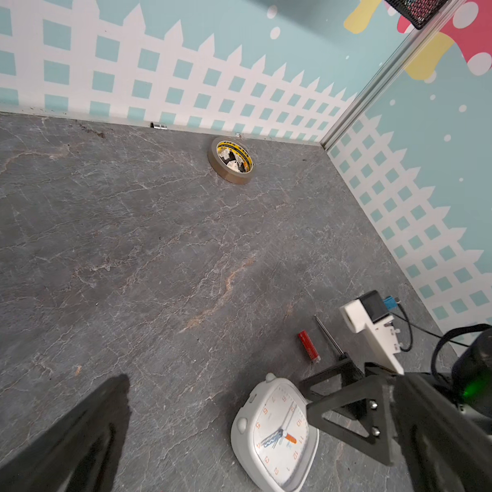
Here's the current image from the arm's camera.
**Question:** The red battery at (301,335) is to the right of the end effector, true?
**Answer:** yes

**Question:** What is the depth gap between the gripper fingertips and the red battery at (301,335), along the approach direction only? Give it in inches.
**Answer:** about 10.1 in

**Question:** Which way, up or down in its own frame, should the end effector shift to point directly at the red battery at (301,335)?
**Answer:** down

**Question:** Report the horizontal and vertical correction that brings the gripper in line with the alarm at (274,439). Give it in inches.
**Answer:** right by 0.7 in / down by 8.9 in

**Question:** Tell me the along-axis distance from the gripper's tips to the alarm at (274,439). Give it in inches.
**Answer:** about 4.4 in

